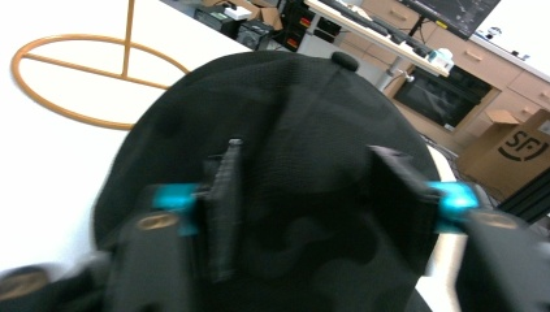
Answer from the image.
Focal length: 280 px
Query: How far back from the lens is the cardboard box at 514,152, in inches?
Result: 79.2 in
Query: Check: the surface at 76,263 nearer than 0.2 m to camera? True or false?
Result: True
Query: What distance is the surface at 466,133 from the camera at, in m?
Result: 2.449 m
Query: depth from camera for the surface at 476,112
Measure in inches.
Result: 93.2 in
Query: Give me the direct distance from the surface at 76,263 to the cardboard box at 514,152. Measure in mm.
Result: 2611 mm
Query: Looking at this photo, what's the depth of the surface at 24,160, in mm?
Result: 170 mm
